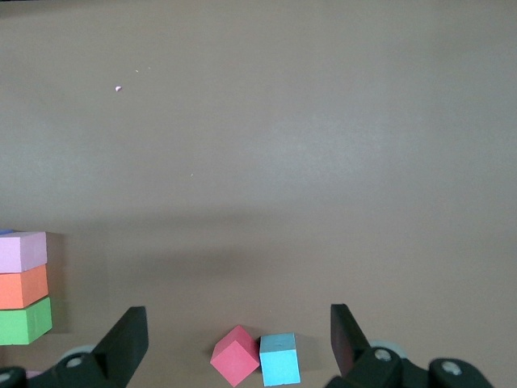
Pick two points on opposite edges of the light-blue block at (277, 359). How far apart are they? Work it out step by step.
Physical size: about 6.2 cm
Edge pixels: (260, 362), (297, 357)
Size in the image = sqrt((297 - 260)^2 + (362 - 357)^2) = 37 px
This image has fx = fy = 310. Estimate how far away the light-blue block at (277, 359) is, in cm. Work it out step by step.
Distance from the camera = focal length * physical size / size in the image = 310 * 6.2 / 37 = 51.9 cm
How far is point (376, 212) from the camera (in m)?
0.551
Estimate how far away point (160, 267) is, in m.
0.569
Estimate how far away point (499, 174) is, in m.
0.540
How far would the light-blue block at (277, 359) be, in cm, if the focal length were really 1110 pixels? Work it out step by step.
Distance from the camera = focal length * physical size / size in the image = 1110 * 6.2 / 37 = 186.0 cm
